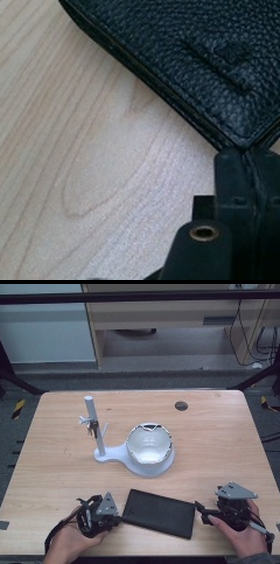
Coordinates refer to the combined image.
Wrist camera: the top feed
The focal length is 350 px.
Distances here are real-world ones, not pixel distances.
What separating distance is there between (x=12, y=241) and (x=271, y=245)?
0.086 metres

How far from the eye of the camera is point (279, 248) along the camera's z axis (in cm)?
7.4

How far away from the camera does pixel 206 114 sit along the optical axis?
0.110 meters

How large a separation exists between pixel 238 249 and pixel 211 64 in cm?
6.3

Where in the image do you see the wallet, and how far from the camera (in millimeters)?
(246, 34), 116 millimeters

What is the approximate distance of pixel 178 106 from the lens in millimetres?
119

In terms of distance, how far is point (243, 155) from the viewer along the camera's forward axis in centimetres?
10.1

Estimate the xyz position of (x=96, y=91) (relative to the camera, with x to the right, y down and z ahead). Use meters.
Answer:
(-0.015, -0.018, 0.137)

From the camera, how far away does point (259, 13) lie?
0.118 meters

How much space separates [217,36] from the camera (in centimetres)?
11.7

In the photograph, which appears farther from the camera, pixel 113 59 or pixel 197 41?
pixel 113 59

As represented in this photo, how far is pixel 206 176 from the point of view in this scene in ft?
0.385

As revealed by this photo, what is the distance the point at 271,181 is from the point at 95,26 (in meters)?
0.082

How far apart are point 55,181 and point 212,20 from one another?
0.251ft

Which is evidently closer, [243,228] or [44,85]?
[243,228]

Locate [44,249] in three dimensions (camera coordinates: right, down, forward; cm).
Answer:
(-3.0, 3.6, 12.0)

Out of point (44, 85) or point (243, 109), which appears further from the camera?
point (44, 85)

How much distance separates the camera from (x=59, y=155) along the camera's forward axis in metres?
0.131
